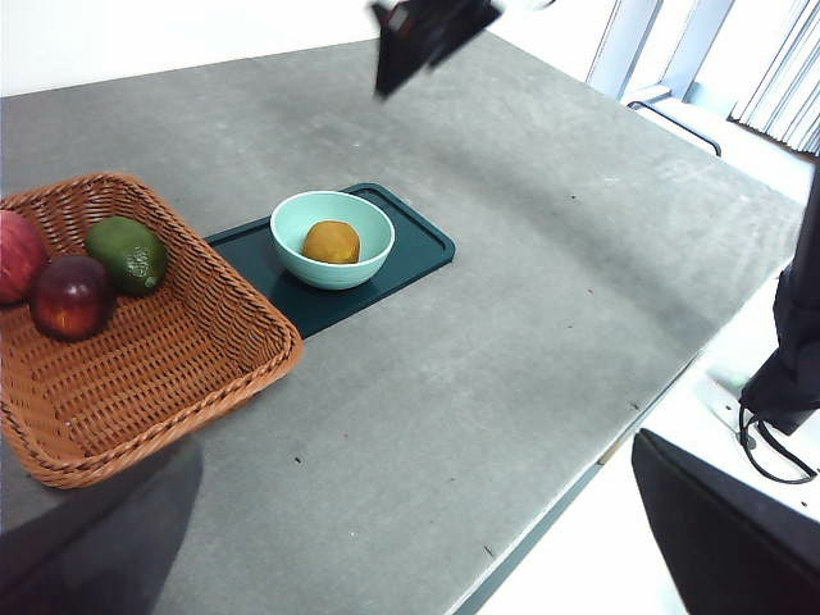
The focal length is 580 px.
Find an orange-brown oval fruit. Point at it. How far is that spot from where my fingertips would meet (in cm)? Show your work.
Where the fingertips would meet: at (424, 447), depth: about 12.3 cm
Orange-brown oval fruit: at (331, 242), depth: about 56.3 cm
Ahead = object depth - fingertip depth = 56.3 - 12.3 = 44.0 cm
Right of the fingertips: about -8.7 cm
Down from the fingertips: about -9.3 cm
Distance = sqrt(ahead^2 + right^2 + down^2) = sqrt(44.0^2 + (-8.7)^2 + (-9.3)^2) = 45.8 cm
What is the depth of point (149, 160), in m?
0.68
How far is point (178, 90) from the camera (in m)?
0.81
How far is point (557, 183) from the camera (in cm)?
83.1
